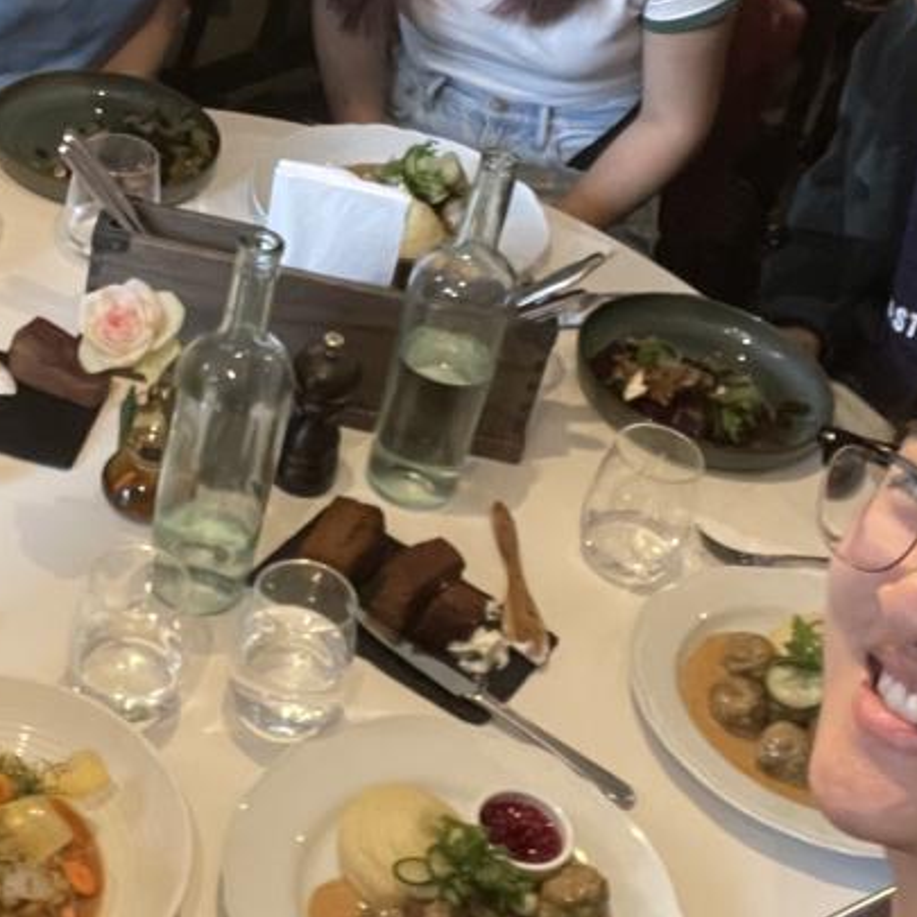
The overall length of the napkin holder works out to twenty-nine centimetres.
The clear glass bottle at [223, 444] is at a depth of one hundred eleven centimetres.
In camera coordinates, the napkin holder has a depth of one hundred twenty-five centimetres.
The Euclidean distance from the napkin holder at [309, 315] to the clear glass bottle at [223, 444] measures seventeen centimetres.
